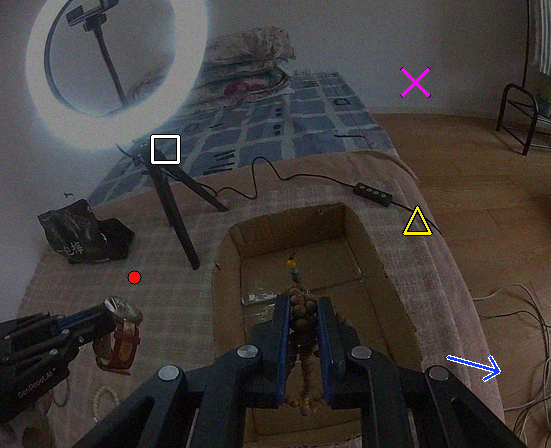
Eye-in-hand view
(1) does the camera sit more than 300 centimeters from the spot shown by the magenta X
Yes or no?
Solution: no
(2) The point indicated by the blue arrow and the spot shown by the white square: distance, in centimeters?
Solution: 120.0 centimeters
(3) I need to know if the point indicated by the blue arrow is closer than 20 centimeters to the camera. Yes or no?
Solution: no
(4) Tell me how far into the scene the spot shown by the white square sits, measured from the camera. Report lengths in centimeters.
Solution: 82.0 centimeters
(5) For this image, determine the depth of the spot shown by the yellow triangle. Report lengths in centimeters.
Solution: 35.4 centimeters
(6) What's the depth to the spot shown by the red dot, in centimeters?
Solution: 39.2 centimeters
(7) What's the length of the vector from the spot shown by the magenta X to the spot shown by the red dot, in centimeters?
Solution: 173.3 centimeters
